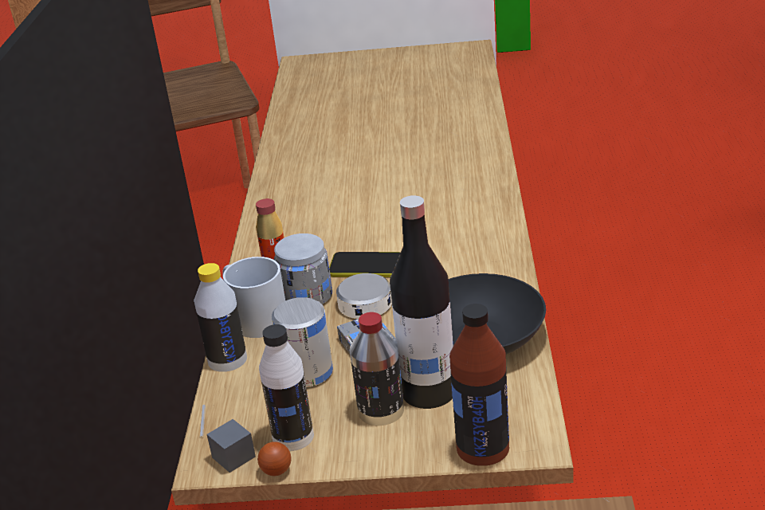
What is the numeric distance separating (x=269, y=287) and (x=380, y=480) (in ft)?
1.24

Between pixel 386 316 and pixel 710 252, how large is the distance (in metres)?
1.75

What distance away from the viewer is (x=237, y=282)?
167.3 cm

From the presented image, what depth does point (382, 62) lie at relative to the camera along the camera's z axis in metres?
2.54

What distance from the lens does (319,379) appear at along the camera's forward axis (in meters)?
1.52

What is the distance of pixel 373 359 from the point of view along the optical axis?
1.39 meters

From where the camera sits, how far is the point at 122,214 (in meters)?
2.26

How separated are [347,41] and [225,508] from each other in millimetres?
1131

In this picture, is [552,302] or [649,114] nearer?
[552,302]

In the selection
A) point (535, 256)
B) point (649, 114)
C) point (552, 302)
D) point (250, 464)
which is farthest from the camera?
point (649, 114)

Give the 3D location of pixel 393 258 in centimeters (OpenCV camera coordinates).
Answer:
(1.8, 0.6, 178.5)

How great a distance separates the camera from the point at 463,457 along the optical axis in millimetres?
1372

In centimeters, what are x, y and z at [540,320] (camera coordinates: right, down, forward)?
(22.5, 9.4, 154.2)

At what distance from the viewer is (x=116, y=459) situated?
2.11 meters

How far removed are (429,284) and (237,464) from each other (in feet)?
1.12

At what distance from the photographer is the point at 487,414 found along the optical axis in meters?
1.32

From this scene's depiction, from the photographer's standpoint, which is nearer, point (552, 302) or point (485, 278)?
point (485, 278)
